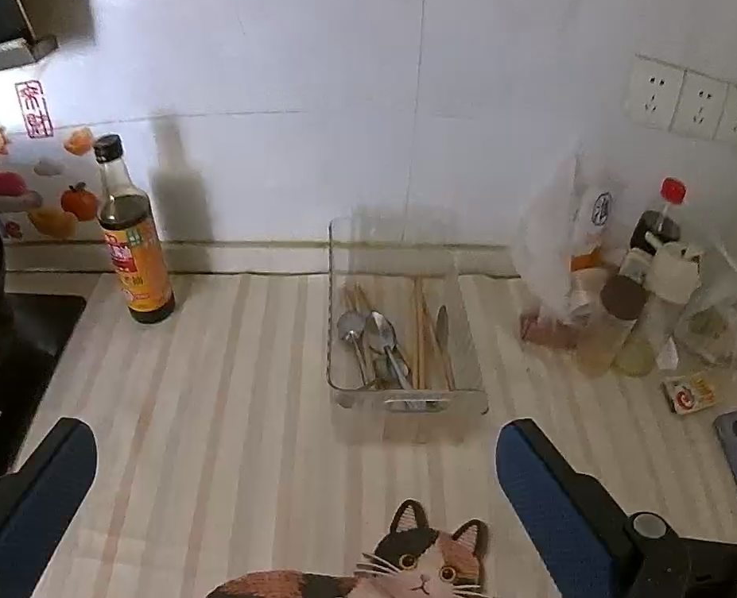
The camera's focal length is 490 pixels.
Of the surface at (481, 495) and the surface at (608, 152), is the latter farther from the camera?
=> Yep
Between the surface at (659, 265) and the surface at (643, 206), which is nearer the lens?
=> The surface at (659, 265)
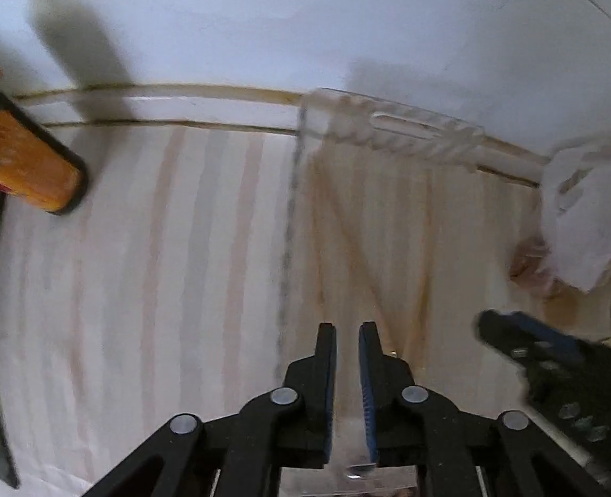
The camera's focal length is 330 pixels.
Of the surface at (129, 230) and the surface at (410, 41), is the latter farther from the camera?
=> Nope
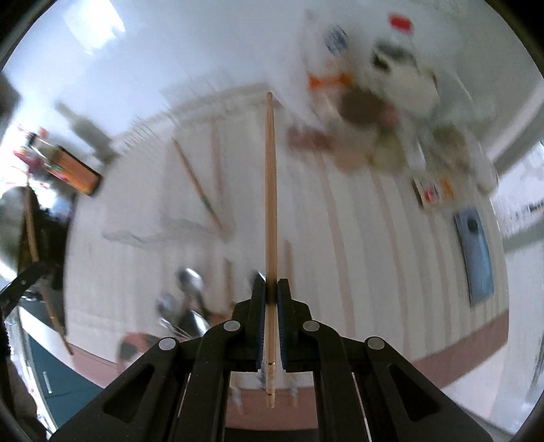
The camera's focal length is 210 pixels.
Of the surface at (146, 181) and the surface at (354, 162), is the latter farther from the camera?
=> Nope
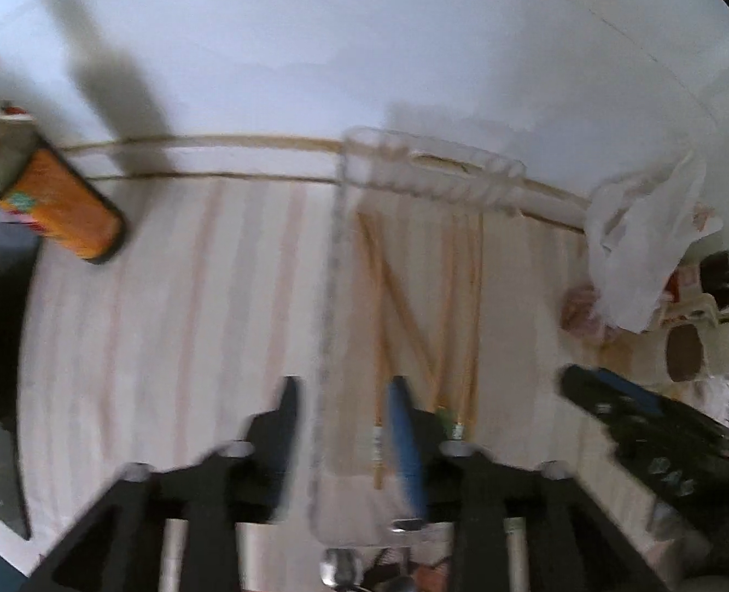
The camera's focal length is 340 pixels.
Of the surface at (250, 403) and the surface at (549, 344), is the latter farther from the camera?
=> Yep
